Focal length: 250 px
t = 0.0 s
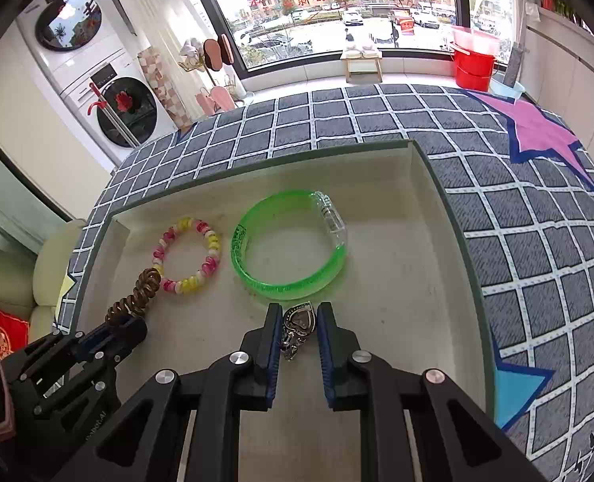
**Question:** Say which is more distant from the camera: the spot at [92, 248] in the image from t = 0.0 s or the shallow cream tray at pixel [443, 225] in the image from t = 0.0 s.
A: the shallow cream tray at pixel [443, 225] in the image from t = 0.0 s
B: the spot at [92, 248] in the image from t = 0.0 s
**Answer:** B: the spot at [92, 248] in the image from t = 0.0 s

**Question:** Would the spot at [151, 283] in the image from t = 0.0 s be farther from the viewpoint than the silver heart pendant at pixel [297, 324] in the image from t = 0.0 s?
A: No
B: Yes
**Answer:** B: Yes

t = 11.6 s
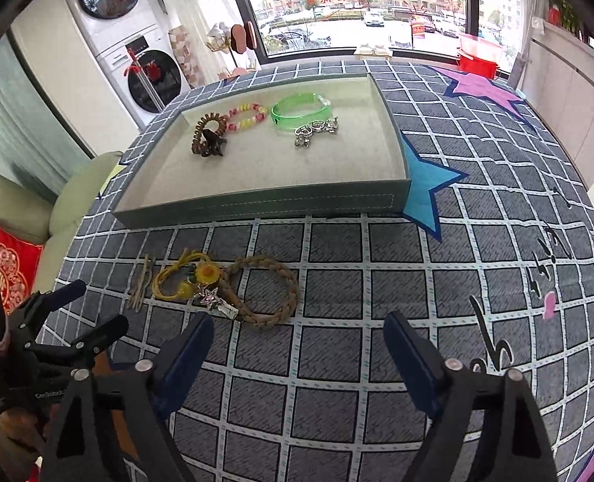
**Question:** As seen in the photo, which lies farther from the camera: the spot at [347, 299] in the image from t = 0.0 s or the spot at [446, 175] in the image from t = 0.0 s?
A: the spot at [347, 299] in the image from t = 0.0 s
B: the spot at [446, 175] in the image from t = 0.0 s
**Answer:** B: the spot at [446, 175] in the image from t = 0.0 s

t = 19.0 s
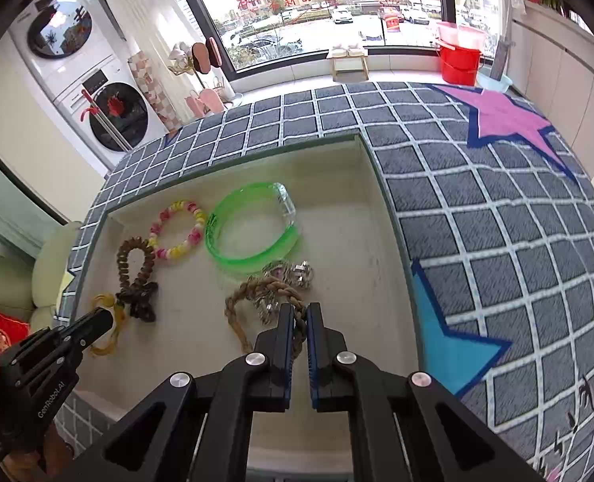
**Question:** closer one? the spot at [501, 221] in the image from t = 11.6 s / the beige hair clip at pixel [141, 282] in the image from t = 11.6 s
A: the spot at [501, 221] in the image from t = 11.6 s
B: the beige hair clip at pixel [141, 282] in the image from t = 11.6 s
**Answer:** A: the spot at [501, 221] in the image from t = 11.6 s

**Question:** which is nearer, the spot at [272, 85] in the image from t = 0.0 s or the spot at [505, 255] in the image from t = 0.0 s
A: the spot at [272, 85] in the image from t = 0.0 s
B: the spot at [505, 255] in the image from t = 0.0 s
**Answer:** B: the spot at [505, 255] in the image from t = 0.0 s

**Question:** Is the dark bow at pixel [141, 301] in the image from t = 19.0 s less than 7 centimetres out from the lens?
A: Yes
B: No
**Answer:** B: No

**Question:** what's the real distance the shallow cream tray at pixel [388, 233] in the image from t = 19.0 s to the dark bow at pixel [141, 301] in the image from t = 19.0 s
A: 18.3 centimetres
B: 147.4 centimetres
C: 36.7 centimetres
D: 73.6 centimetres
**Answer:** A: 18.3 centimetres

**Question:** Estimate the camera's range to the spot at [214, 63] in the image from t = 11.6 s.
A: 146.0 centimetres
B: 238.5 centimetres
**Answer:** A: 146.0 centimetres

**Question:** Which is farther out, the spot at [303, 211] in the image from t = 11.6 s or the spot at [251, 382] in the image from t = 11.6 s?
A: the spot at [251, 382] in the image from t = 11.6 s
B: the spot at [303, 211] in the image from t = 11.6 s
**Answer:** B: the spot at [303, 211] in the image from t = 11.6 s

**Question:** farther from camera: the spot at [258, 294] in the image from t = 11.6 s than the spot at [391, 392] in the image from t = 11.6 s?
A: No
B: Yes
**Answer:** B: Yes

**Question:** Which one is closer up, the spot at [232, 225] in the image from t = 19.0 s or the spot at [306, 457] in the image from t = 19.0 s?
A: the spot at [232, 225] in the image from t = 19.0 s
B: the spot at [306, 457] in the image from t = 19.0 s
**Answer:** B: the spot at [306, 457] in the image from t = 19.0 s

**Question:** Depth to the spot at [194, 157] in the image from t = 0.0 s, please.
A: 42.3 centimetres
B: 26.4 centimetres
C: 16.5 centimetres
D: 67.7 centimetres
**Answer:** B: 26.4 centimetres

